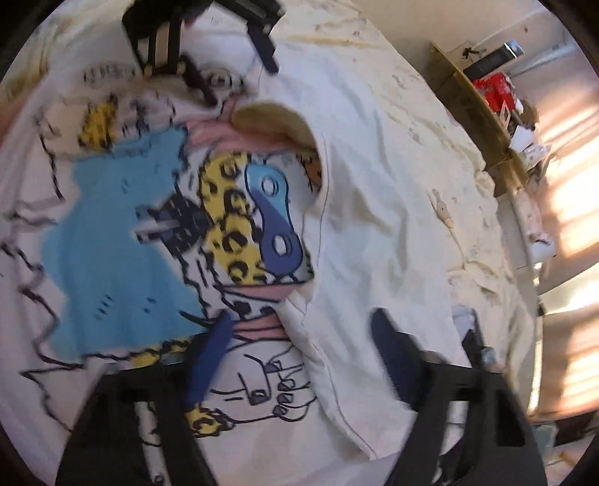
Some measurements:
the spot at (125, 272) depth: 4 inches
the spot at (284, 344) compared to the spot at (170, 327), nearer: the spot at (170, 327)
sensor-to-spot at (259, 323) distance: 6 inches
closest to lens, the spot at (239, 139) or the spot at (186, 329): the spot at (186, 329)
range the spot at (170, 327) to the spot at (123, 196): 4 inches
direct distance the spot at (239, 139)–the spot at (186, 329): 6 inches
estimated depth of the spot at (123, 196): 5 inches
